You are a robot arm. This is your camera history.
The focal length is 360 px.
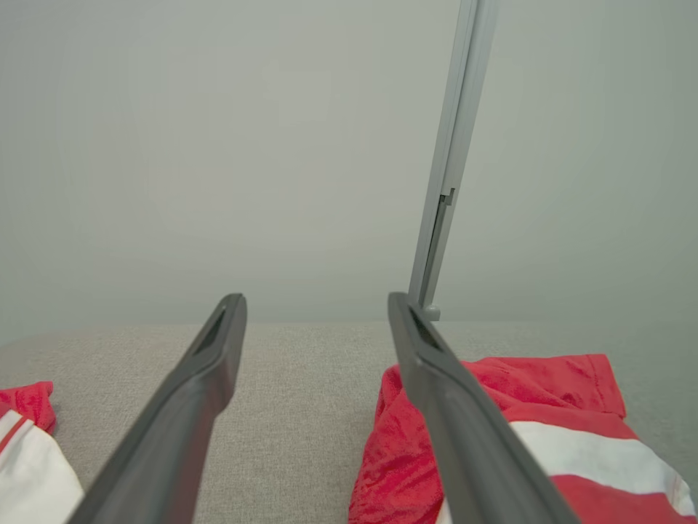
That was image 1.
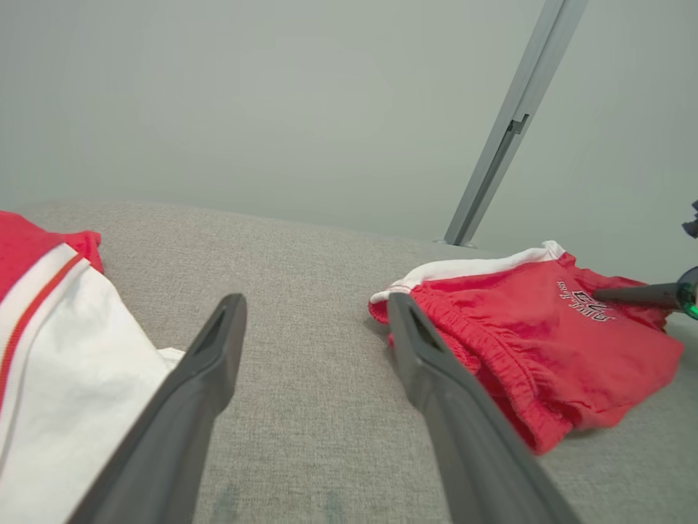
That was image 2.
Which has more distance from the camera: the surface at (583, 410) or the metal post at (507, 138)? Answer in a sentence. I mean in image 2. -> Depth comparison of the metal post at (507, 138) and the surface at (583, 410): the farther is the metal post at (507, 138).
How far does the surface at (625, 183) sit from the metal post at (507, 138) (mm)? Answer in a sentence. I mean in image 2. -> The distance of the metal post at (507, 138) from the surface at (625, 183) is about 279 mm.
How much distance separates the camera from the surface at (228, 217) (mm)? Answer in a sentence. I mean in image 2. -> From the lens, the surface at (228, 217) is about 388 mm away.
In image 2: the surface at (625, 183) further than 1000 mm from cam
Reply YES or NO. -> NO
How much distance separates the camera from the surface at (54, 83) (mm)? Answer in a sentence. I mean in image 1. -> From where the picture was taken, the surface at (54, 83) is about 503 mm away.
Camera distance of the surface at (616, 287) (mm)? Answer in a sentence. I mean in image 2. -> Along the camera's viewing axis, the surface at (616, 287) is 363 mm out.
